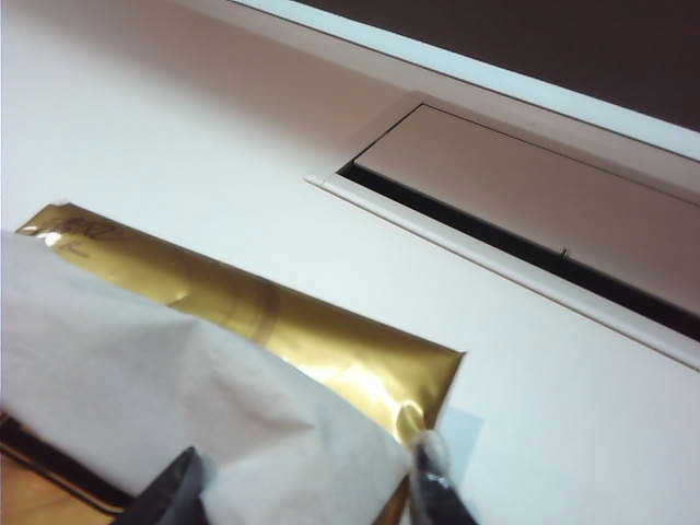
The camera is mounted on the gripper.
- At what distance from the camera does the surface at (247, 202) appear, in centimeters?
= 25.1
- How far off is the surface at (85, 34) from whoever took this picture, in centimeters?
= 37.2
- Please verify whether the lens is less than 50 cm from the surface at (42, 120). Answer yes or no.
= Yes.
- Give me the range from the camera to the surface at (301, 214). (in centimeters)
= 24.7
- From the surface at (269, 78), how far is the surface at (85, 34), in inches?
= 6.1
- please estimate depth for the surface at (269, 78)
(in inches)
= 13.3
